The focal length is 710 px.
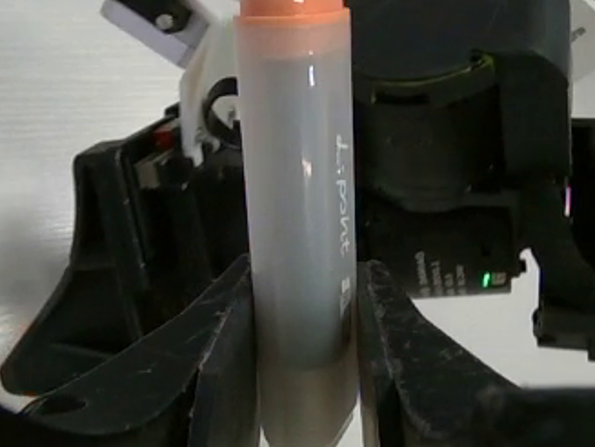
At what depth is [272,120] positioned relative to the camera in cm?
10.7

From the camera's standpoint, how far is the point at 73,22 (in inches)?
16.04

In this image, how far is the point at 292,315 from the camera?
121mm

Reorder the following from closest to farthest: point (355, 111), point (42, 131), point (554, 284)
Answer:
point (355, 111)
point (554, 284)
point (42, 131)

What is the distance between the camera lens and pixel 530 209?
0.204 meters

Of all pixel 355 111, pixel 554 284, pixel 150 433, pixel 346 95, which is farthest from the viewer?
pixel 554 284

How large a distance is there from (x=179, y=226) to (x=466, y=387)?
16.3 centimetres

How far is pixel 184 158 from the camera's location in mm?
226

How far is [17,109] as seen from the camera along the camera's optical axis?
368 millimetres

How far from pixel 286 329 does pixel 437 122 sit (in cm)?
8.4

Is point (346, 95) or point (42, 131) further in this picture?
point (42, 131)

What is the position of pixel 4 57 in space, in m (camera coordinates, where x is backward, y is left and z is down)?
(-0.376, 0.153, -0.087)

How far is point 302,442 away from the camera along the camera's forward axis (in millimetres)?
132

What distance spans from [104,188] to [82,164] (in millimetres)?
11

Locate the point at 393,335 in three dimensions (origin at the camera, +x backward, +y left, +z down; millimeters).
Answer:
(-99, -13, 16)

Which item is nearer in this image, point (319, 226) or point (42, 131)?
point (319, 226)

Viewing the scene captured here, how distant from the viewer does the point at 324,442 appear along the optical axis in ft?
0.435

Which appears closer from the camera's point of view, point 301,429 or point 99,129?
point 301,429

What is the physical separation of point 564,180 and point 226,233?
0.343 feet

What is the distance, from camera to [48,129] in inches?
14.69

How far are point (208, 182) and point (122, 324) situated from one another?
66 mm

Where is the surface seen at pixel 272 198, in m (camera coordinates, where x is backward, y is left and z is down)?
(-0.113, 0.004, -0.004)

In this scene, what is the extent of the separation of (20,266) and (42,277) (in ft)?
0.036
